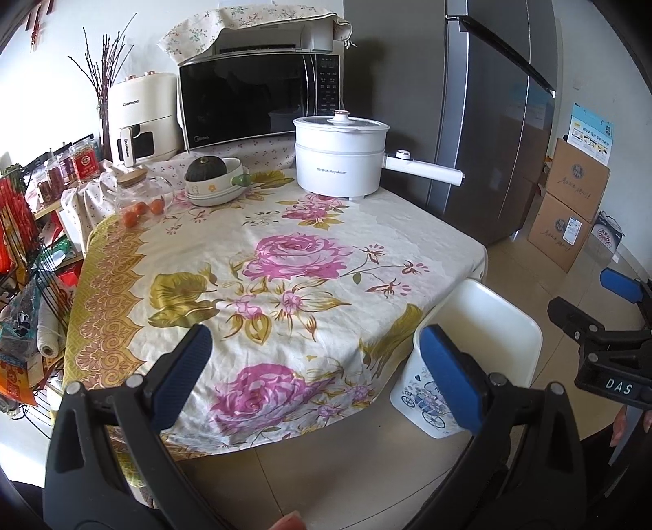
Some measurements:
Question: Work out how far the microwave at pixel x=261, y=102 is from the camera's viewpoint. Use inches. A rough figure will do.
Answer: It's about 22 in away.

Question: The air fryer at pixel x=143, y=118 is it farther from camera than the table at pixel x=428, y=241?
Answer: Yes

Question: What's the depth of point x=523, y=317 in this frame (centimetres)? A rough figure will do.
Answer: It's about 34 cm away.

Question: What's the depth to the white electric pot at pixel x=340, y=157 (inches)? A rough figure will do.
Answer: 20 in, roughly.

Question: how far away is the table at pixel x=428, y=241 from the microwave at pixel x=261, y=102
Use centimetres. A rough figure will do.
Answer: Around 54 cm.

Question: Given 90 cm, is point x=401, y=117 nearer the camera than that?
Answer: Yes

